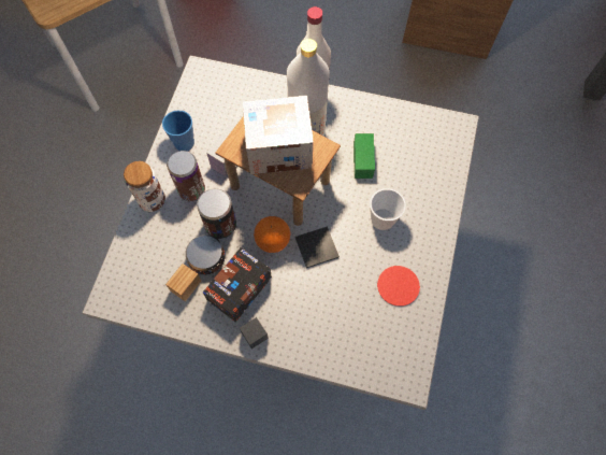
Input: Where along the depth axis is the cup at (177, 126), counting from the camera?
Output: 1.33 metres
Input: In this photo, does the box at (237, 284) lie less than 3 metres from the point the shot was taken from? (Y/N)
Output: Y
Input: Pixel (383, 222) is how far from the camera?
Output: 1.20 metres
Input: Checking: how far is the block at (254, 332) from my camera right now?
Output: 1.12 metres
